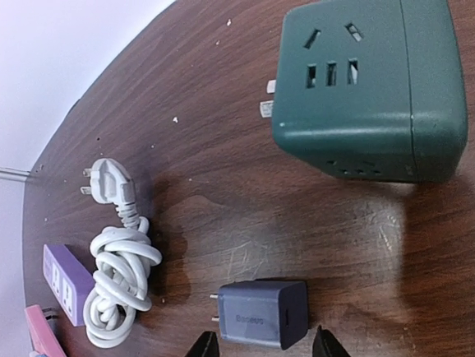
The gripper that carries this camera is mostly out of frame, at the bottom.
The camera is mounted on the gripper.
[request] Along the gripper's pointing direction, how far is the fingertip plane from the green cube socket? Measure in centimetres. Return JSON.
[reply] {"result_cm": 0.6}
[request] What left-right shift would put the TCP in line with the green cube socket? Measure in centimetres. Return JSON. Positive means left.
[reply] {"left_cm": -2.6}
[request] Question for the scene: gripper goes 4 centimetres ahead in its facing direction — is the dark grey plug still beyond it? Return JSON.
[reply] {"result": false}
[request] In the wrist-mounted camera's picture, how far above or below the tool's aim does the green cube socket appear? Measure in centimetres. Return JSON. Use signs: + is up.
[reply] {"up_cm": 8.1}
